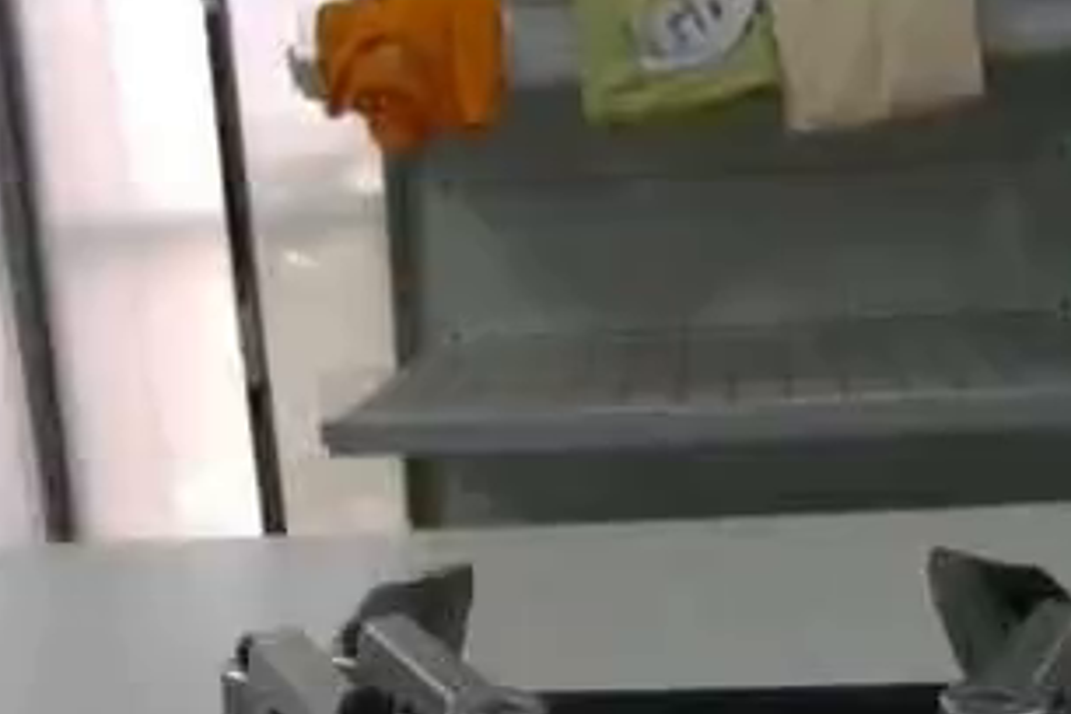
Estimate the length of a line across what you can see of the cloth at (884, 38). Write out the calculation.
Physical size ≈ 18.7 cm
Edge pixels: (778, 51), (976, 28)
Apparent size = √((976 - 778)² + (51 - 28)²) = 199 px
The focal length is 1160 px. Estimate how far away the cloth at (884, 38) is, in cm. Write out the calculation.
Distance = focal length · physical size / apparent size = 1160 · 18.7 / 199 = 109.0 cm
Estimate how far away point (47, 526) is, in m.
1.897
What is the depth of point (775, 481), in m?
1.507
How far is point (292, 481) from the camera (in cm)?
117.5
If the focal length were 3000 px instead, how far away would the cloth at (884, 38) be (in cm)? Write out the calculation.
Distance = focal length · physical size / apparent size = 3000 · 18.7 / 199 = 281.9 cm
